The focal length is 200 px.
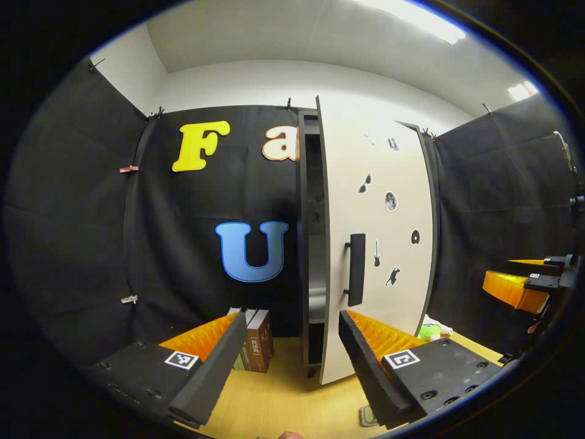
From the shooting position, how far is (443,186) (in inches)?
36.96

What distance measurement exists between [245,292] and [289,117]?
3.344ft

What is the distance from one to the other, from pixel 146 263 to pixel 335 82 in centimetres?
160.3

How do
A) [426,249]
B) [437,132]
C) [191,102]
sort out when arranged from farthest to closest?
1. [437,132]
2. [191,102]
3. [426,249]

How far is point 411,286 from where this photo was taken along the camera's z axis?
0.400 metres

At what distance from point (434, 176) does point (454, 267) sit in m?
0.646

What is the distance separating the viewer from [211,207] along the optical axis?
83.2 centimetres

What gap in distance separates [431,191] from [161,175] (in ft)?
3.533

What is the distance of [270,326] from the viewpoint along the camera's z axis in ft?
2.144

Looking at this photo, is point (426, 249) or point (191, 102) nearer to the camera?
point (426, 249)

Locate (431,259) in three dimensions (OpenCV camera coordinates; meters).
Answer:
(0.379, 0.122, 0.425)

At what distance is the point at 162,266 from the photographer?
745 mm

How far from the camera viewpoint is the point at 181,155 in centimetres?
80.3

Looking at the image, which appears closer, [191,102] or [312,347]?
[312,347]

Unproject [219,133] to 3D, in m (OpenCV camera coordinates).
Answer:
(-0.369, -0.496, 0.855)

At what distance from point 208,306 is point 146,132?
1.090 meters

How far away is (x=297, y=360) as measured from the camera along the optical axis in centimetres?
60.4

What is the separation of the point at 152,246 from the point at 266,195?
2.018 feet

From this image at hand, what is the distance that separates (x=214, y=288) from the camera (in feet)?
2.641

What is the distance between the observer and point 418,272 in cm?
40.7

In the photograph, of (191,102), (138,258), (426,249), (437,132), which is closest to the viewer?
(426,249)

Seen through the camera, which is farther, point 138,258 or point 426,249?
point 138,258

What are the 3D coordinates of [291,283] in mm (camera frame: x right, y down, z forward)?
(-4, 334, 857)
